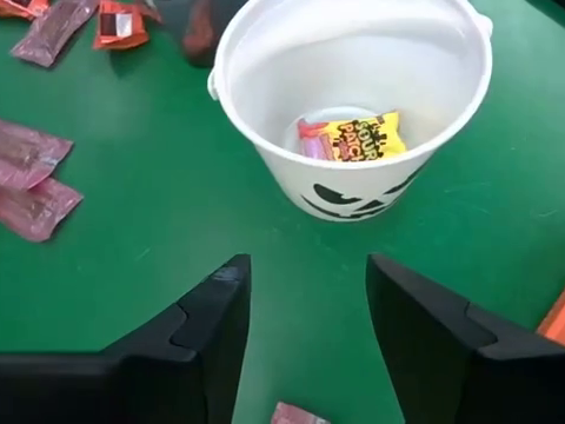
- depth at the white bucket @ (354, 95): 31.2 cm
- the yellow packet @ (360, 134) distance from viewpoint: 29.8 cm
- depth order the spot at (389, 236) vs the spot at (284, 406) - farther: the spot at (389, 236)
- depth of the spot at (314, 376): 25.5 cm
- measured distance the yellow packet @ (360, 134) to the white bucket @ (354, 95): 3.7 cm
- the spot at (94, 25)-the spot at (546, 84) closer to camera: the spot at (546, 84)
